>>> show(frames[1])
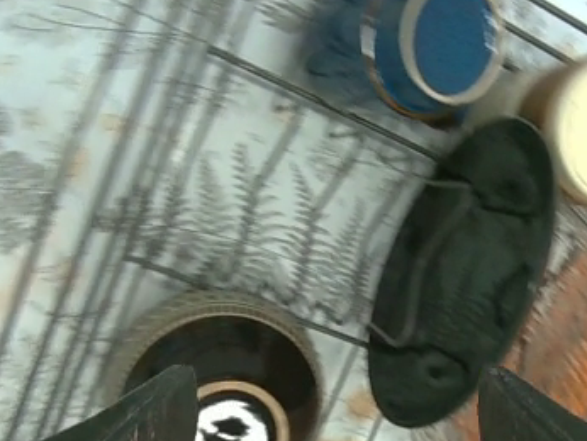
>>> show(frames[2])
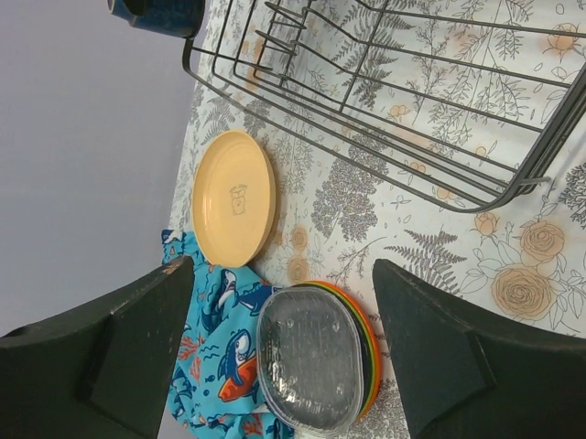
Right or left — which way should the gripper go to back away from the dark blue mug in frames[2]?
right
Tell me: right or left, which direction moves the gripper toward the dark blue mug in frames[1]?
right
